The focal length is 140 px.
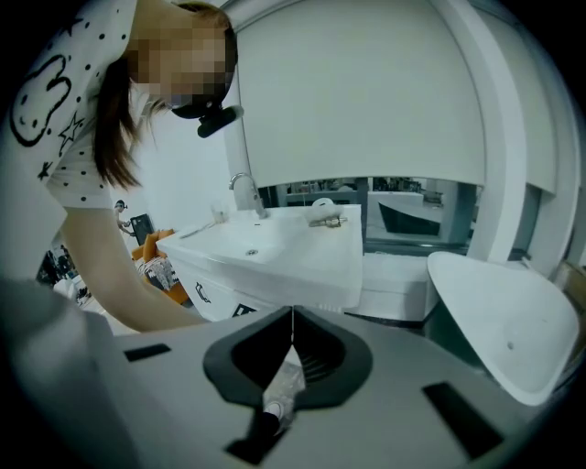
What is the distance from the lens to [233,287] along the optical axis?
417mm

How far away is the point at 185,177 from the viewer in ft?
3.442

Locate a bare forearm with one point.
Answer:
(120,298)

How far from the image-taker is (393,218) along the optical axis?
119.3 centimetres

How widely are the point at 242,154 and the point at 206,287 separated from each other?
0.901m

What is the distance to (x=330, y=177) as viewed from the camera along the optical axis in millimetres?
760

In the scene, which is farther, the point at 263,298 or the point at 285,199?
the point at 285,199

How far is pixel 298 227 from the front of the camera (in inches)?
23.32

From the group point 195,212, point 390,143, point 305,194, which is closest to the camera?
point 390,143

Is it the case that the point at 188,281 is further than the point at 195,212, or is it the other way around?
the point at 195,212

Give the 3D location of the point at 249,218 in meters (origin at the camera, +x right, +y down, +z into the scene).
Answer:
(-0.275, -0.102, 0.816)

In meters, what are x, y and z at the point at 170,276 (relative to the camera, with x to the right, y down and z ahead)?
(-1.013, 0.335, 0.882)

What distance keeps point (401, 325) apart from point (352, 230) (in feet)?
2.991

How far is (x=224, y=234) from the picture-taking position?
0.748 m

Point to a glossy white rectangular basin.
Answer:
[285,257]

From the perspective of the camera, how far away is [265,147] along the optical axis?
0.845 metres

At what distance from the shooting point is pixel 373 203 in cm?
153.8

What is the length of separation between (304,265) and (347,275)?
93mm

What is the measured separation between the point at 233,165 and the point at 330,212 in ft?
2.507

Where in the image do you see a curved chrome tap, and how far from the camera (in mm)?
(258, 203), 686 mm
